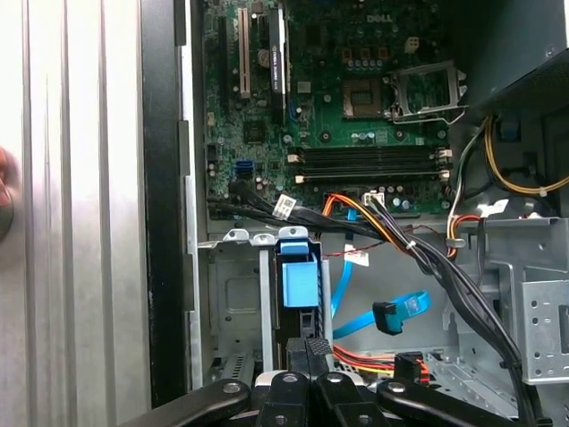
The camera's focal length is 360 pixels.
Question: please estimate depth for pixel [66, 379]
A: 35.8 centimetres
B: 20.9 centimetres
Answer: A

Question: Please determine how far apart the disk at [297, 281] and pixel [56, 84] are.
A: 75.1 centimetres
B: 51.1 centimetres
C: 34.8 centimetres
Answer: C

Question: Estimate depth: the cage walls at [233, 294].
A: 7.6 centimetres
B: 36.2 centimetres
C: 3.5 centimetres
D: 16.5 centimetres
Answer: B

Question: Give the depth of pixel [490, 59] relative to the camera.
A: 29.7 centimetres
B: 86.8 centimetres
C: 60.7 centimetres
D: 42.5 centimetres
Answer: A

